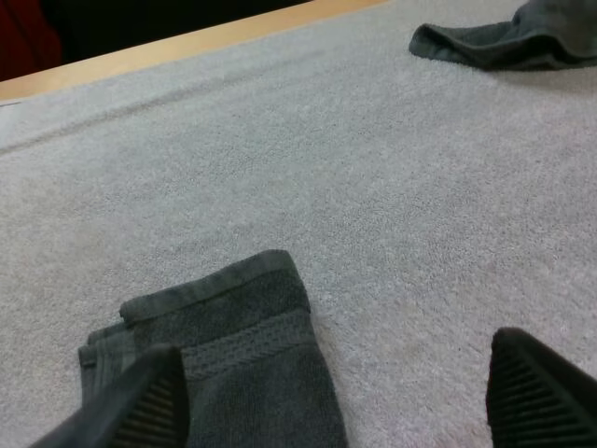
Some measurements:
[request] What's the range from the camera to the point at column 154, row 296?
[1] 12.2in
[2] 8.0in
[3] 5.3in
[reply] 1
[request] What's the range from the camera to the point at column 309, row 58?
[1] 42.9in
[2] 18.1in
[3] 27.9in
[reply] 2
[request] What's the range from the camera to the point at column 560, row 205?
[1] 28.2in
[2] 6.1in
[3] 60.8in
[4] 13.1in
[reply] 4
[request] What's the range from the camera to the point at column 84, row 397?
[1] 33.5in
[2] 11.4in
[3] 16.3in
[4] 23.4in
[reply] 2
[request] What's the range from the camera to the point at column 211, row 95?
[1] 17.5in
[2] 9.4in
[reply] 1
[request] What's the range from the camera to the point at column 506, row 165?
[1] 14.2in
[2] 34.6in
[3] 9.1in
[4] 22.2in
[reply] 1
